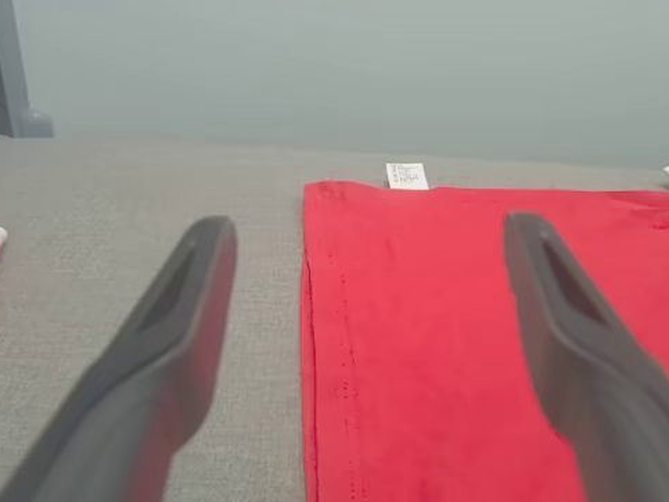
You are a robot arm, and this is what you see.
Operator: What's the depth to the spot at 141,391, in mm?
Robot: Roughly 78 mm.
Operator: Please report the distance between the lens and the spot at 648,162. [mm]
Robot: 810 mm from the camera.
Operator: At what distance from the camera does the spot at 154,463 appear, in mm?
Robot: It's about 78 mm away.
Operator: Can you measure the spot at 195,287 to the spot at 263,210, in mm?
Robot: Close to 330 mm.
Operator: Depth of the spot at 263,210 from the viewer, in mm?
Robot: Its depth is about 418 mm.
